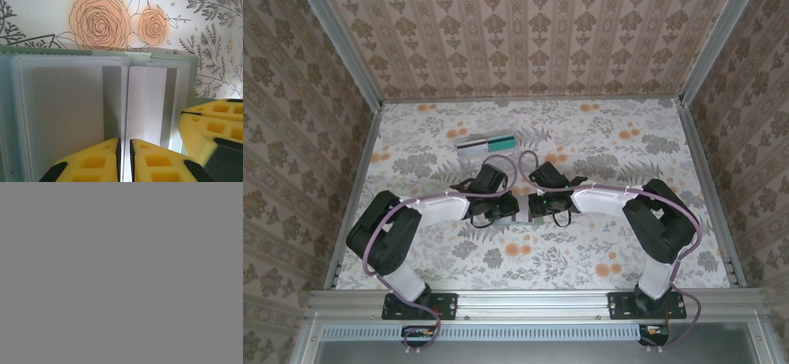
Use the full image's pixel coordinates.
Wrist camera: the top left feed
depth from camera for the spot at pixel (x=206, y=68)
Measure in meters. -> About 0.156 metres
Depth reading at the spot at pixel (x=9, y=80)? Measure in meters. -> About 0.065 metres
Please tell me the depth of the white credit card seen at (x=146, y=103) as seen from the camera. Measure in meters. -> About 0.109 metres
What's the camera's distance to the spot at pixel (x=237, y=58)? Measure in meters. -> About 0.187 metres
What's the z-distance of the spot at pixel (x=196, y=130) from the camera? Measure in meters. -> About 0.099 metres
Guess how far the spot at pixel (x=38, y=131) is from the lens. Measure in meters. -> About 0.071 metres
